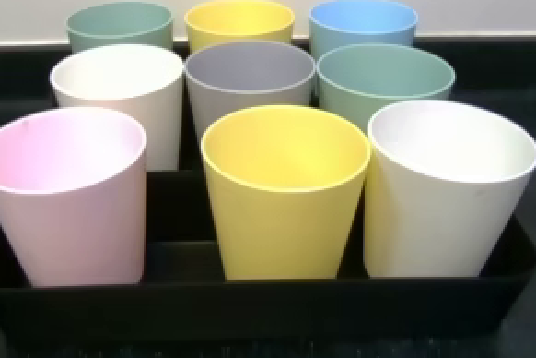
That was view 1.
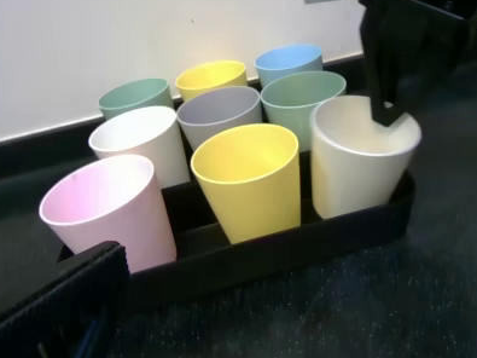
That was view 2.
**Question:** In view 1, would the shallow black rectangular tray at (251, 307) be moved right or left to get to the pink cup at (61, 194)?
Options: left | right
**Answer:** left

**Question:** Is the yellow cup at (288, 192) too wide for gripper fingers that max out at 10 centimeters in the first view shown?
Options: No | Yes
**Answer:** No

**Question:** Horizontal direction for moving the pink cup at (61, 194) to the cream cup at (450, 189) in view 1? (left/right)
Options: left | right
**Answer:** right

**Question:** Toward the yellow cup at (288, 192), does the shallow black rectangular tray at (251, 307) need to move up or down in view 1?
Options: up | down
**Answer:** up

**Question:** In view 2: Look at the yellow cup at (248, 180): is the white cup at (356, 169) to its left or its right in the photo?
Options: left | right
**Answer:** right

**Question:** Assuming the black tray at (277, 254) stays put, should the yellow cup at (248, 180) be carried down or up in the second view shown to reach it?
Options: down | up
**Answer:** down

